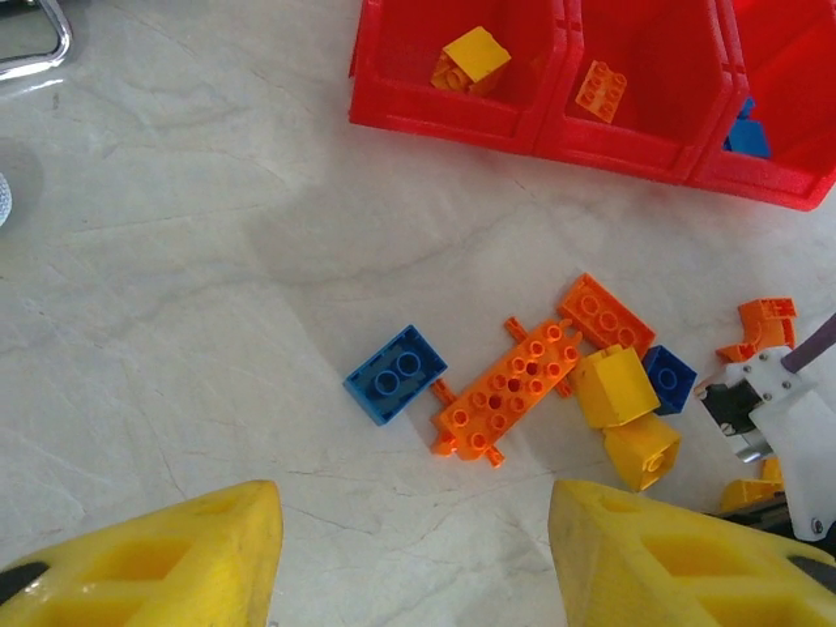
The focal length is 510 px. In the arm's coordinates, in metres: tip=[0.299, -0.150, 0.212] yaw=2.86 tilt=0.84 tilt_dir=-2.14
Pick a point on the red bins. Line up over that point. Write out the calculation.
Red bins: pixel (523, 124)
Where the gripper would land: (304, 501)
Gap right in the picture ≈ 0.119 m
Gap up in the picture ≈ 0.223 m
Picture right, in the arm's axes = (cos(yaw), sin(yaw)) = (cos(2.86), sin(2.86)) = (-0.961, 0.278)
Picture up, in the arm's axes = (-sin(yaw), cos(yaw)) = (-0.278, -0.961)
Move = gap right × picture right + gap up × picture up = 0.119 × (-0.961, 0.278) + 0.223 × (-0.278, -0.961) = (-0.176, -0.181) m
Goal = tip + move = (0.299, -0.150) + (-0.176, -0.181) = (0.123, -0.331) m
Length of the move = √((-0.176)² + (-0.181)²) = 0.252 m
Already lined up (within 0.02 m)? 0.252 ≥ 0.02, so no
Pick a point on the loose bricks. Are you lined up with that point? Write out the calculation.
Loose bricks: pixel (516, 385)
Where the gripper would land: (304, 501)
Gap right in the picture ≈ 0.115 m
Gap up in the picture ≈ 0.062 m
Picture right, in the arm's axes = (cos(yaw), sin(yaw)) = (cos(2.86), sin(2.86)) = (-0.961, 0.278)
Picture up, in the arm's axes = (-sin(yaw), cos(yaw)) = (-0.278, -0.961)
Move = gap right × picture right + gap up × picture up = 0.115 × (-0.961, 0.278) + 0.062 × (-0.278, -0.961) = (-0.128, -0.028) m
Goal = tip + move = (0.299, -0.150) + (-0.128, -0.028) = (0.171, -0.178) m
Length of the move = √((-0.128)² + (-0.028)²) = 0.131 m
Lined up (within 0.02 m)? 0.131 ≥ 0.02, so no
